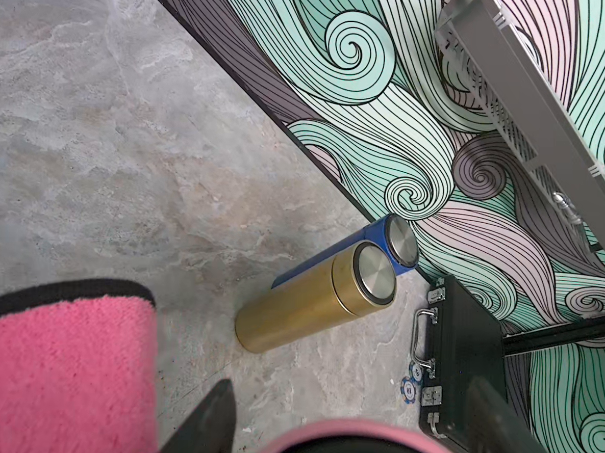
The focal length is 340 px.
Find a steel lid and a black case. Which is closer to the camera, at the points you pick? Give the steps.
Steel lid: pixel (400, 232), depth ≈ 38.5 cm
Black case: pixel (464, 347), depth ≈ 67.1 cm
Compare the depths: 38.5 < 67.1
Closer to the camera: steel lid
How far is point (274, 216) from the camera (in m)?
0.563
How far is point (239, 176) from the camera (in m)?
0.548
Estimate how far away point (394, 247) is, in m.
0.369
